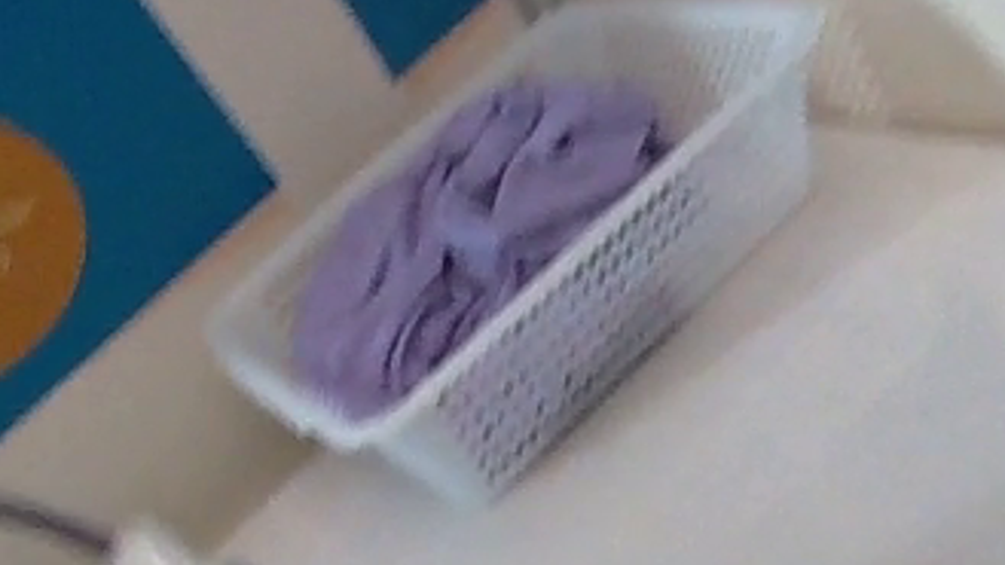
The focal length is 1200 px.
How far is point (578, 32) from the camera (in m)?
0.80
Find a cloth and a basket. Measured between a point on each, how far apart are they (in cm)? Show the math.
Cloth: at (536, 157), depth ≈ 70.0 cm
Basket: at (725, 62), depth ≈ 70.1 cm
Offset in the image plane ≈ 12.5 cm
Depth offset = 70.1 - 70.0 = 0.1 cm
Straight-line distance = sqrt(offset in the image plane^2 + depth offset^2) = sqrt(12.5^2 + 0.1^2) = 12.5 cm
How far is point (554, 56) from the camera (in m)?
0.81
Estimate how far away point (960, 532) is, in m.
0.48
